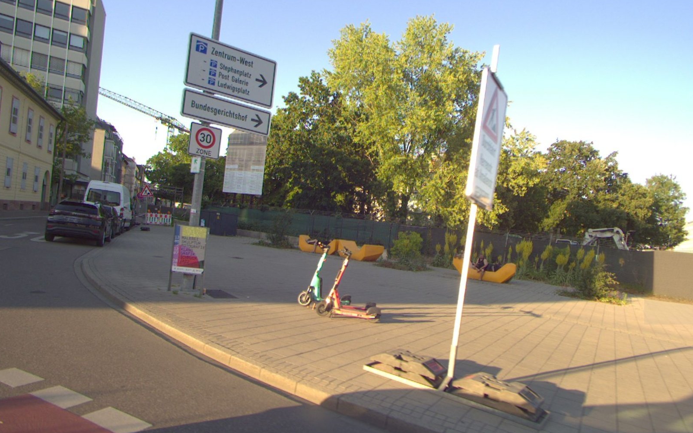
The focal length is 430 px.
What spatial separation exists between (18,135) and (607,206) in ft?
268

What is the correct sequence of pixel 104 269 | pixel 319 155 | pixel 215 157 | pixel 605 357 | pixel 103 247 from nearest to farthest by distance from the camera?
pixel 605 357 → pixel 215 157 → pixel 104 269 → pixel 103 247 → pixel 319 155

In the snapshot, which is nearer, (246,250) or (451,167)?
(246,250)

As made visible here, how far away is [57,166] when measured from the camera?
4439 centimetres

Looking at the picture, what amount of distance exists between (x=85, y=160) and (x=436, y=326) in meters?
64.1

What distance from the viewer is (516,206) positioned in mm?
55735

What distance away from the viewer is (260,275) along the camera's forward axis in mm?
12408

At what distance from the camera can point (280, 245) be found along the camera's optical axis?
26.9 meters

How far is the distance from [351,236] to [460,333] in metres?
24.3

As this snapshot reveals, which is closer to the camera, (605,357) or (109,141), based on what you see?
(605,357)

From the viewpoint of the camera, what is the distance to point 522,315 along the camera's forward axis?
1101 centimetres

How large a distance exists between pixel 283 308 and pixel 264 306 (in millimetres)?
346

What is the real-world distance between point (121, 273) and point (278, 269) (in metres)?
6.44

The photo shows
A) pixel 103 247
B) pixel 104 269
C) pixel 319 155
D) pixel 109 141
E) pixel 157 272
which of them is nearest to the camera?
pixel 104 269

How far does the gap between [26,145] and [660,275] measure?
44.3m

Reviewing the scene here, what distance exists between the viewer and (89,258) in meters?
11.3

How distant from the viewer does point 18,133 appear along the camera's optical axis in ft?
107

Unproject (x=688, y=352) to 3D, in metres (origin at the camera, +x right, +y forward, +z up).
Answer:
(7.14, 8.64, -2.73)

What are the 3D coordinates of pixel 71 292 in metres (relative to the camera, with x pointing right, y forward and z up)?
(-4.62, 7.15, -1.23)

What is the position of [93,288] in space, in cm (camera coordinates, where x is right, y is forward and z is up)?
(-463, 781, -128)

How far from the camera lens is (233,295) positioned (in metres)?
8.33

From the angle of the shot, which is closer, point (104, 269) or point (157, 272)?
point (104, 269)

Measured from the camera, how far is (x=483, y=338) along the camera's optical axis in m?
7.34
